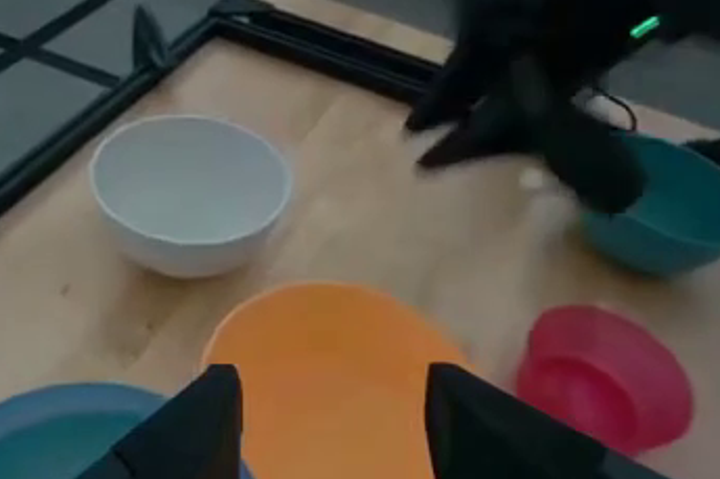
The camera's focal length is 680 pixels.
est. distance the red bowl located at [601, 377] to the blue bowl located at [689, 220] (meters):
0.22
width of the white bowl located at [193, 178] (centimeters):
14
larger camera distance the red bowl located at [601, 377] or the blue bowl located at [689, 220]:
blue bowl
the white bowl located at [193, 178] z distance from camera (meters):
0.57
